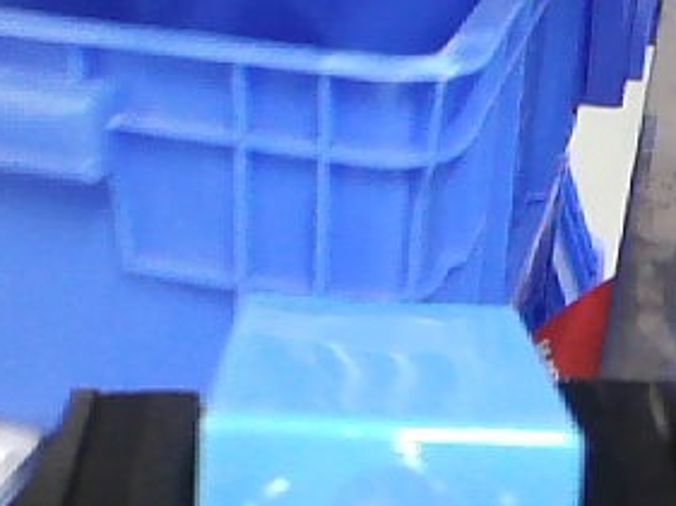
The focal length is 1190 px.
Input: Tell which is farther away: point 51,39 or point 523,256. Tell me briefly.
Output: That's point 523,256.
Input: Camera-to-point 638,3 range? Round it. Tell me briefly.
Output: Depth: 74 centimetres.
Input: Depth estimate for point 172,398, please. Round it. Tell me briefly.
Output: Somewhere near 11 centimetres.
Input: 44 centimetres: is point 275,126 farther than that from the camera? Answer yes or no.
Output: No.
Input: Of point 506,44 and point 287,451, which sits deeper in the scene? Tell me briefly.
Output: Point 506,44 lies farther out.
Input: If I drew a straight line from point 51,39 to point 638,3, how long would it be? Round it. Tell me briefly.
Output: Around 48 centimetres.
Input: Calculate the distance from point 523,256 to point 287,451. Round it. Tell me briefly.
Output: That's roughly 49 centimetres.
